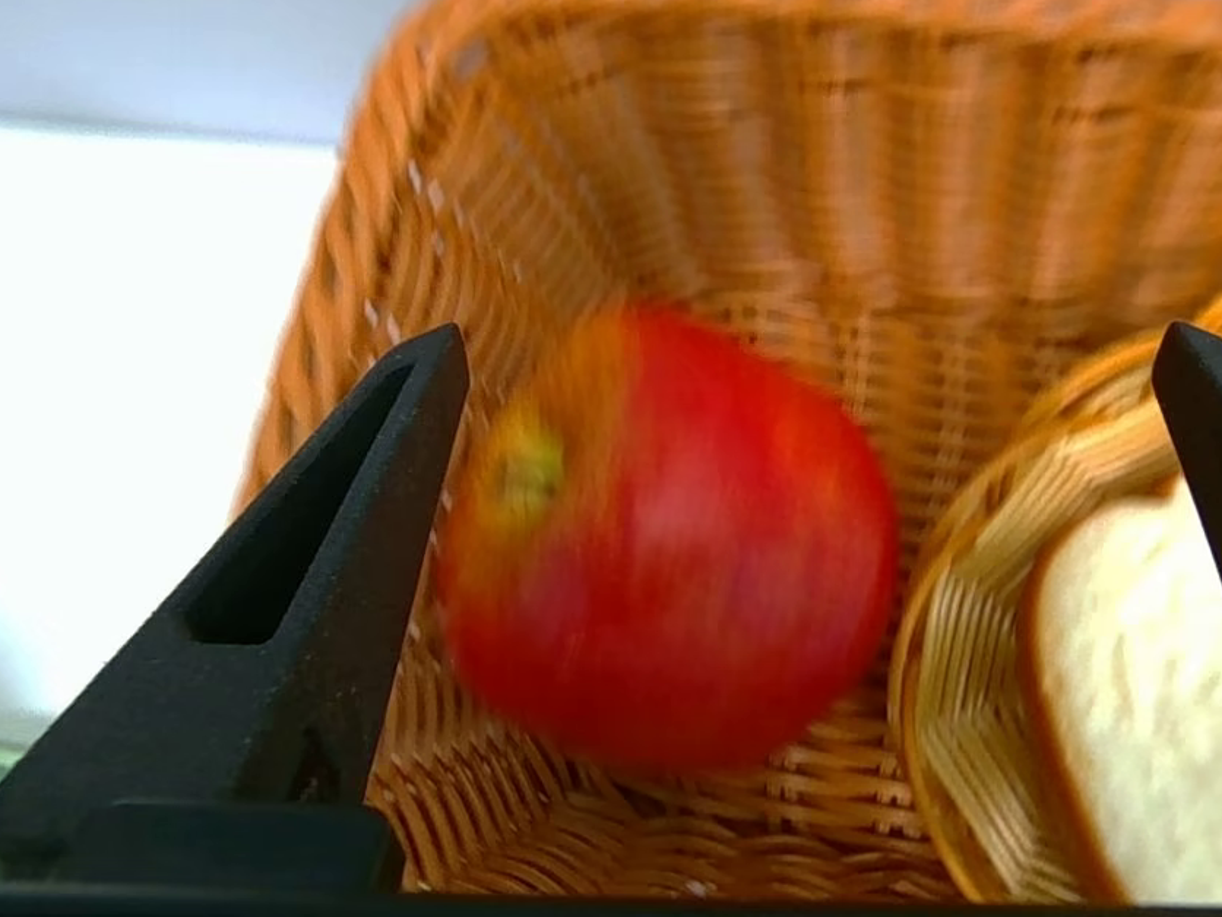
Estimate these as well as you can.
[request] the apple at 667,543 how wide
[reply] 7 cm
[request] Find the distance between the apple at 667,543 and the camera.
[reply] 14 cm
